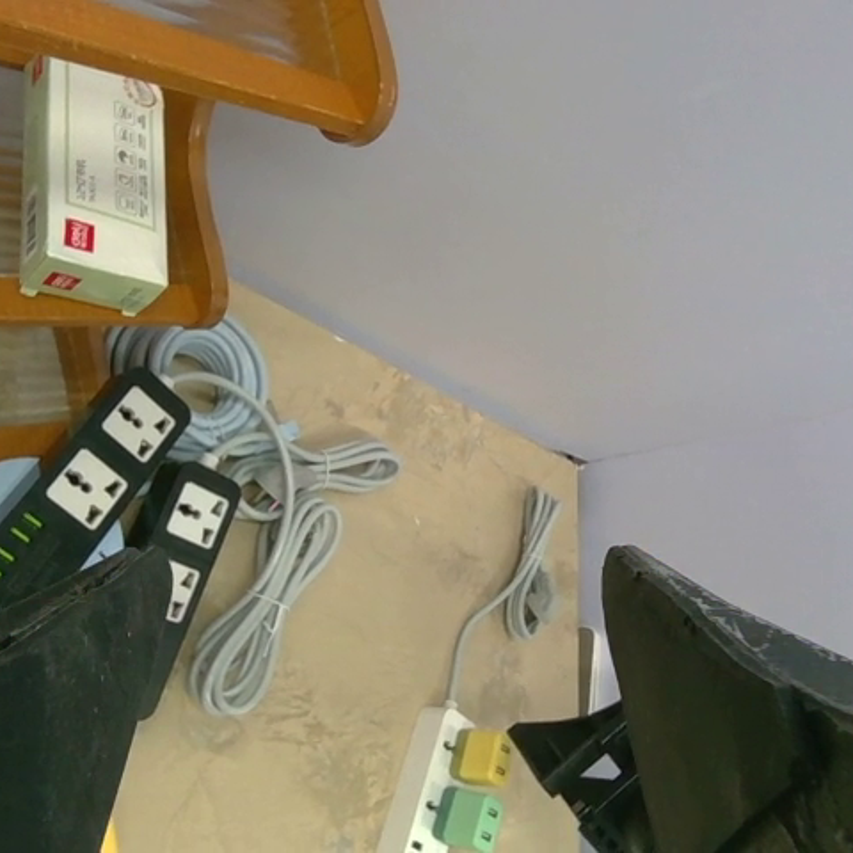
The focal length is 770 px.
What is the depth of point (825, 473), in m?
0.808
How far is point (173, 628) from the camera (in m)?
0.476
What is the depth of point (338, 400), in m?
0.682
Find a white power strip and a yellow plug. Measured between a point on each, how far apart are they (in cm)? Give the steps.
White power strip: pixel (418, 777), depth ≈ 63.5 cm
Yellow plug: pixel (480, 756), depth ≈ 63.2 cm
Offset in the image plane ≈ 5.5 cm
Depth offset = 63.5 - 63.2 = 0.3 cm
Distance = √(offset in the image plane² + depth offset²) = √(5.5² + 0.3²) = 5.5 cm
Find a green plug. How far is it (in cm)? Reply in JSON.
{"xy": [470, 809], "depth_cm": 60.6}
